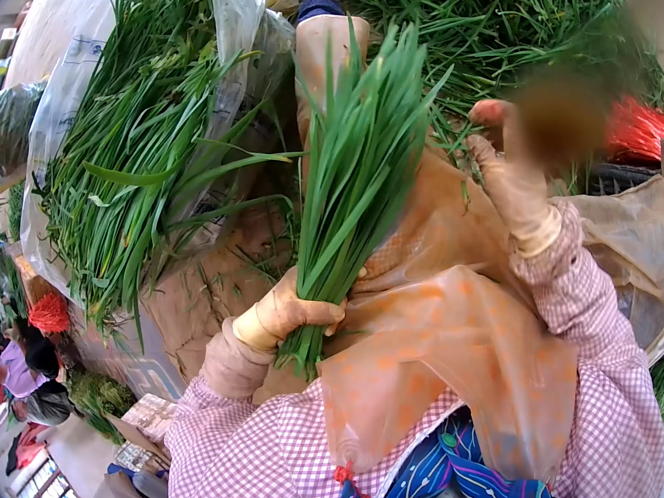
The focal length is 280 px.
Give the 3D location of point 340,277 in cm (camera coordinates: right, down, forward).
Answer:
(0.9, 3.0, 28.9)

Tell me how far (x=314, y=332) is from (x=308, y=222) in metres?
0.13

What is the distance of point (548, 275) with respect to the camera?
0.19 metres

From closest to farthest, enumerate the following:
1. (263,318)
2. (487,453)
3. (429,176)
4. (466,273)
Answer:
(487,453), (466,273), (263,318), (429,176)

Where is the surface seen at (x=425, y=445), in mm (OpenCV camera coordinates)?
(65, 143, 155)

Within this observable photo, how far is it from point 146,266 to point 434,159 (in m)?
0.39

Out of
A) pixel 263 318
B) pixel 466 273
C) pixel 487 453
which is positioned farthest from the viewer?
pixel 263 318

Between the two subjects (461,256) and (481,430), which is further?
(461,256)

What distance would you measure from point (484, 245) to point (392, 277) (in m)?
0.15

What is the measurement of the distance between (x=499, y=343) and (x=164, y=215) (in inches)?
13.94

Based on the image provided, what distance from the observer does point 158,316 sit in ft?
2.83

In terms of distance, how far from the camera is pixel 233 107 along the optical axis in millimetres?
273

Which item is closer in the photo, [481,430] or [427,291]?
[481,430]

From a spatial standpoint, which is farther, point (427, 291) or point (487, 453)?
point (427, 291)

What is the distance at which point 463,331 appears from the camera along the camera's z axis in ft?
0.73

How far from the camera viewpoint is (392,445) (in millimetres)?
150

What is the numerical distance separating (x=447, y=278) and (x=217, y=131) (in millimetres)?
298

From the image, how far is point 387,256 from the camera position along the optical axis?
31.0 cm

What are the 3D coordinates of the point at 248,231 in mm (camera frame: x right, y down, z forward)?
(-208, -43, 672)

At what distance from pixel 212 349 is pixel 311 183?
221 millimetres

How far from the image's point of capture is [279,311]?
27.9 cm

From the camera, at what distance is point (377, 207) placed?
0.27 meters

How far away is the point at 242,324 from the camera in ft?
0.95
